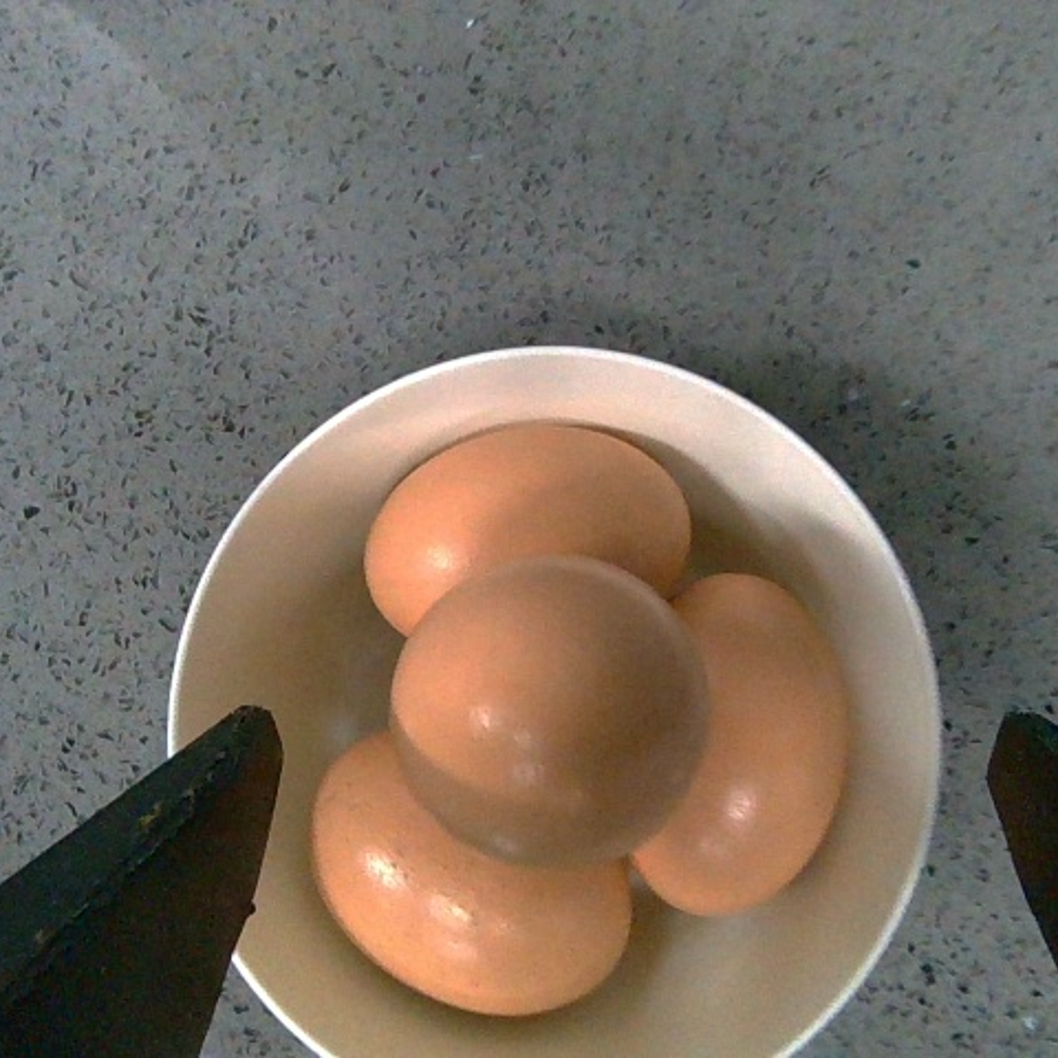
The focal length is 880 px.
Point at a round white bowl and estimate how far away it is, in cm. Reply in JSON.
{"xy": [287, 638], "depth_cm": 15.5}
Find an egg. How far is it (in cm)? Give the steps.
Pixel: (752, 816)
Endpoints: (723, 913), (777, 585)
Size in pixels = √((777 − 723)² + (913 − 585)²) = 332 px
Physical size ≈ 5.5 cm
Distance = focal length × physical size ÷ size in pixels = 880 × 5.5 ÷ 332 = 14.6 cm
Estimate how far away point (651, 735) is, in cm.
10.3
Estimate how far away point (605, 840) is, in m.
0.106
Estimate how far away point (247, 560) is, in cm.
14.2
